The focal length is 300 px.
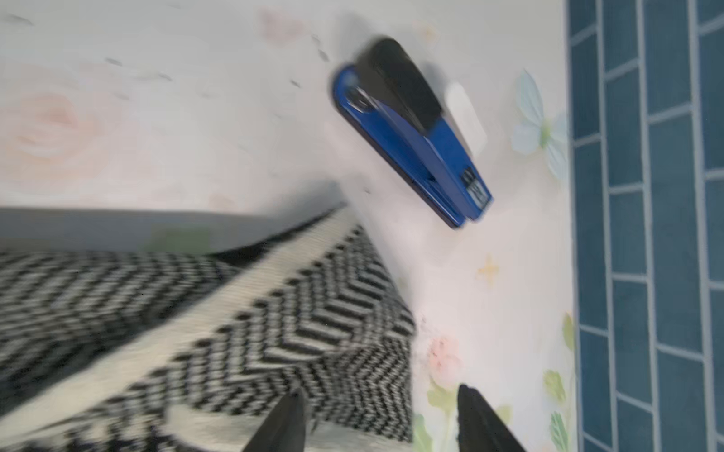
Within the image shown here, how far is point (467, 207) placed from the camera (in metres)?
0.24

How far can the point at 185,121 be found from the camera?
203 millimetres

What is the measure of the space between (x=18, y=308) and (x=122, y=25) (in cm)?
15.8

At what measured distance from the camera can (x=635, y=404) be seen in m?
0.32

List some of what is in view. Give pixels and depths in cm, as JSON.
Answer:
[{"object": "blue stapler", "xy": [414, 131], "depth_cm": 20.8}]

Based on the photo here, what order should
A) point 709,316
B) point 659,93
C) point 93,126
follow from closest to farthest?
point 93,126, point 709,316, point 659,93

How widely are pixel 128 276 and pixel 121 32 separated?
0.14m

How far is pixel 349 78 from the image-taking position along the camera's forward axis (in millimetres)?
229

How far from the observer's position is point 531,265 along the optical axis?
0.31 meters

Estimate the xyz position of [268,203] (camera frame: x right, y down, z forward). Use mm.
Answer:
(-66, -15, 219)

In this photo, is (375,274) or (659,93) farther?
(659,93)

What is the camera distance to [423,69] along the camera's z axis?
270mm

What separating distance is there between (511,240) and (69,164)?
345 mm

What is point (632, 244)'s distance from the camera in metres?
0.32

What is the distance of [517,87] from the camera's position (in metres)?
0.31

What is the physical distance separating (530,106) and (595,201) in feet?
0.46

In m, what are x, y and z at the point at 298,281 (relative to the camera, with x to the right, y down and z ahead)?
(-0.034, 0.028, 0.166)
